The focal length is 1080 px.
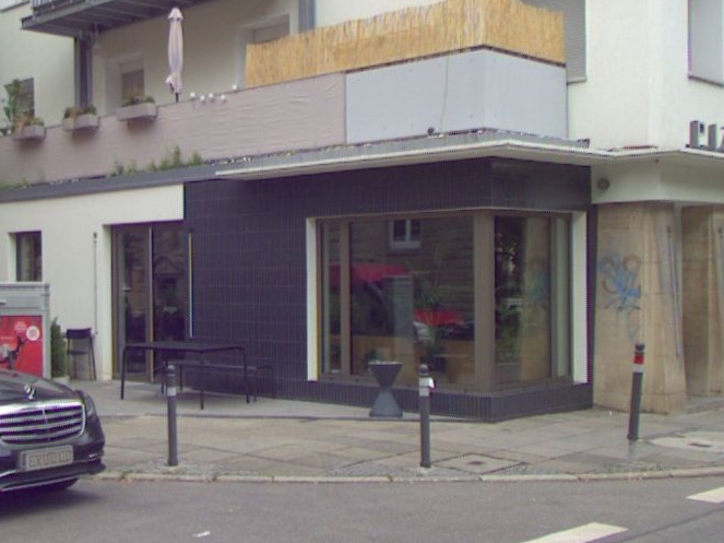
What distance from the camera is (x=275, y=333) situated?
1488 cm

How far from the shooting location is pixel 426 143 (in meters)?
12.8

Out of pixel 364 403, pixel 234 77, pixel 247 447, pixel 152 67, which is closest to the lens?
pixel 247 447

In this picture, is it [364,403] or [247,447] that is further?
[364,403]

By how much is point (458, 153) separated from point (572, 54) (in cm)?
306

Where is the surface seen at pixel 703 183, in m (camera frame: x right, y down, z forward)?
(4.19, -1.08, 15.15)

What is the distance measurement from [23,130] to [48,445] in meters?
12.0

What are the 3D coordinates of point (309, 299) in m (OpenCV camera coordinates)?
(-0.72, 0.37, 14.58)

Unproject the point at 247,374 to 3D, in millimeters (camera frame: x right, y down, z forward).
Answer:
(-1604, 1379, 15186)

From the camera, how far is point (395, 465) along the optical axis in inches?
384

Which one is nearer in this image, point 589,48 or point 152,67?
point 589,48

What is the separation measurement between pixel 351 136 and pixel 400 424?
410 cm

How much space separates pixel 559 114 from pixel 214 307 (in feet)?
17.0

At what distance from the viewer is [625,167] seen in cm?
1448

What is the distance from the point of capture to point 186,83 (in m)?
19.2

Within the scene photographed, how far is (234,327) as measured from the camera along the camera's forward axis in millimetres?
15332

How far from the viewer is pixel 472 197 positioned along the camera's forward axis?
42.8 ft

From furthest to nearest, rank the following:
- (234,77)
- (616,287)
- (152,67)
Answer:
(152,67) → (234,77) → (616,287)

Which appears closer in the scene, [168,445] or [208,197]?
[168,445]

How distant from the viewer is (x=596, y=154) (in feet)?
51.0

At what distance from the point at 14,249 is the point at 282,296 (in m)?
6.67

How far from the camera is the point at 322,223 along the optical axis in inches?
577

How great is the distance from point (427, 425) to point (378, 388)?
196cm
